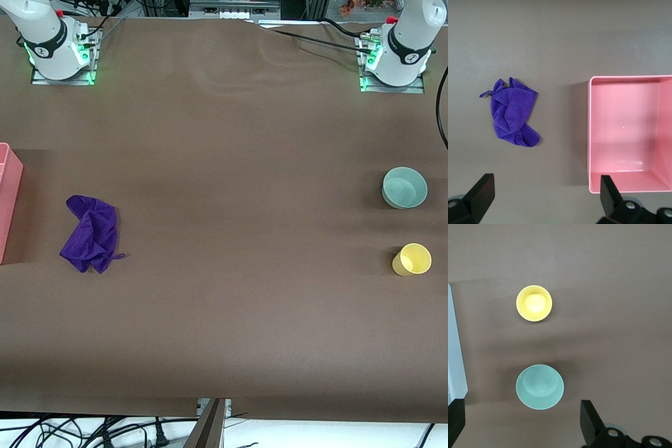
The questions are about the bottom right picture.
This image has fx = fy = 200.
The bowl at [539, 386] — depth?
0.536 meters
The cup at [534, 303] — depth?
0.493 meters
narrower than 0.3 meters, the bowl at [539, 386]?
yep
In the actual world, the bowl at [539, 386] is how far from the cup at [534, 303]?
0.227 meters
